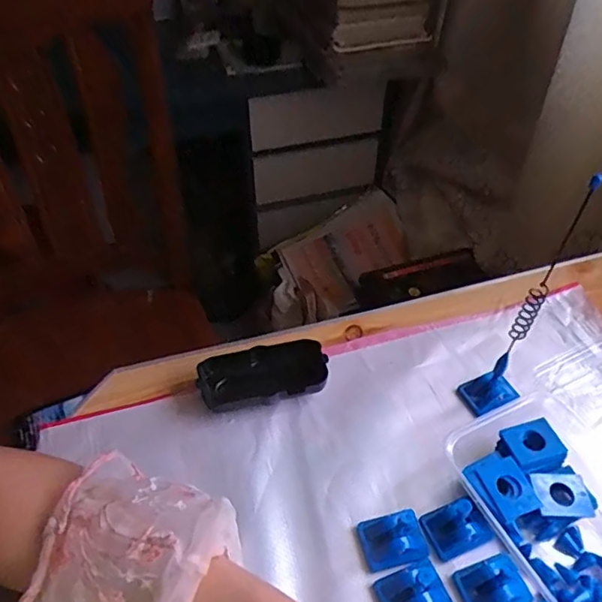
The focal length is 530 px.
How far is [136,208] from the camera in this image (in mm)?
1046

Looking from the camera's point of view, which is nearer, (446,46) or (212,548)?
(212,548)

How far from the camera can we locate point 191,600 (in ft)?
0.98

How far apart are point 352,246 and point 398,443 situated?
0.88 metres

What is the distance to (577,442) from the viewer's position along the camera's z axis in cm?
44.0

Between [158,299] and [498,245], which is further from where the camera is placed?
[158,299]

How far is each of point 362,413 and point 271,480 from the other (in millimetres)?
96

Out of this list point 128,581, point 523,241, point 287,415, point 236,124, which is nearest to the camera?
point 128,581

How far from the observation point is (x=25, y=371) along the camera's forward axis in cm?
125.4

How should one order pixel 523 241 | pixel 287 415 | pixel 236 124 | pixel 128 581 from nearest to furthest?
pixel 128 581 → pixel 287 415 → pixel 523 241 → pixel 236 124

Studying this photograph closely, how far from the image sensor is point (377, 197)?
1.26 metres

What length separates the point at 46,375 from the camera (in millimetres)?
1284

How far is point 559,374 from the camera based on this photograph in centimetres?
48.7

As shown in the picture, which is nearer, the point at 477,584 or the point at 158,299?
the point at 477,584

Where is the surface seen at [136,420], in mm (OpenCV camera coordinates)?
(-141, 103, 458)

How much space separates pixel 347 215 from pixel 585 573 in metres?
1.00

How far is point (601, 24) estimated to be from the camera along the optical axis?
0.75 m

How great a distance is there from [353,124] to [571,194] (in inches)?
18.82

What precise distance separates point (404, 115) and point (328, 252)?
0.36 metres

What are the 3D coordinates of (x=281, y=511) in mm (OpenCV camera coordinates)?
(-15, 160, 406)

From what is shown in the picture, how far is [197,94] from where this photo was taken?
105.2 centimetres

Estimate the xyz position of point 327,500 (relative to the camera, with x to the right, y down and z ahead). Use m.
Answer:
(0.020, 0.152, 0.408)

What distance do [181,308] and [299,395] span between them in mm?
837
